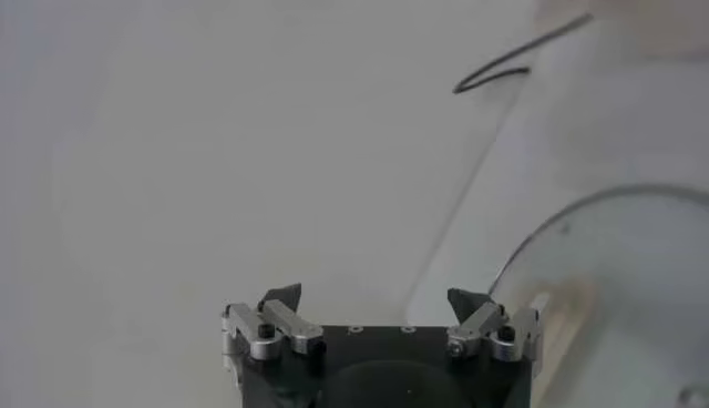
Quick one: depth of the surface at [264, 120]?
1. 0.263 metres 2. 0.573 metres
2.
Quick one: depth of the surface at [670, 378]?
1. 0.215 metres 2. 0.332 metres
1.
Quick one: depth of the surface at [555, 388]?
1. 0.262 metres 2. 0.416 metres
1.
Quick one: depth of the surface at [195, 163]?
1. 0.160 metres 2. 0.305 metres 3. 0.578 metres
3.
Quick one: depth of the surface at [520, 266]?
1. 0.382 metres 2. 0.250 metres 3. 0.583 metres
1.
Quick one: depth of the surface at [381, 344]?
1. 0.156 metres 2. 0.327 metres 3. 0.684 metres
1.
